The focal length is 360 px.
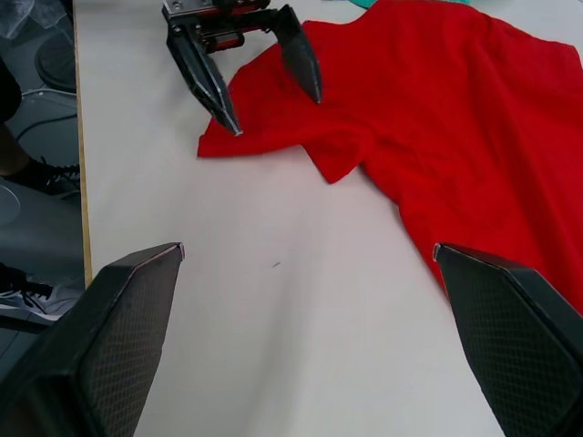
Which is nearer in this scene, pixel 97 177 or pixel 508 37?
pixel 97 177

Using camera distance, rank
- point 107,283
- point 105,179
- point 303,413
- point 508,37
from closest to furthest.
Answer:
point 107,283
point 303,413
point 105,179
point 508,37

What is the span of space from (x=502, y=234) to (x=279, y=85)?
8.07 inches

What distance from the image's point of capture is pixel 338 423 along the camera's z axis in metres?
0.178

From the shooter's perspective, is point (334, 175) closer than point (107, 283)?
No

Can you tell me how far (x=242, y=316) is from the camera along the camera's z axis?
0.204 meters

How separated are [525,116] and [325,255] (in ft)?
0.777

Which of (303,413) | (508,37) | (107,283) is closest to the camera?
(107,283)

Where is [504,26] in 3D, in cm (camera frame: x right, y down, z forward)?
(22.7, -20.5, 37.5)

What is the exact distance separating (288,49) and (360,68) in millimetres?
84

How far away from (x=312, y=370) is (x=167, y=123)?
0.208 metres

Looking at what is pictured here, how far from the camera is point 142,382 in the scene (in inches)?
2.94

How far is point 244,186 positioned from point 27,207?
0.931 ft

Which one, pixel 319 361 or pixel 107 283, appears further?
pixel 319 361

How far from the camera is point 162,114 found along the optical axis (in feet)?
0.932

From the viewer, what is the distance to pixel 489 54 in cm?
35.1

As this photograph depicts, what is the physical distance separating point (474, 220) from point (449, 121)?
97mm

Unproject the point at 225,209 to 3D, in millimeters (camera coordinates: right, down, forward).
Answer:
(-43, -7, 241)

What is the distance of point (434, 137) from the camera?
0.290m

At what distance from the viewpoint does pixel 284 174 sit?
258 mm

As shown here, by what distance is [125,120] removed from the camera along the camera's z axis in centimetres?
27.9

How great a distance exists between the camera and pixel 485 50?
35.1cm

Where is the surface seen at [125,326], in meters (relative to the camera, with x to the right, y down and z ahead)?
(-0.031, 0.020, 0.067)
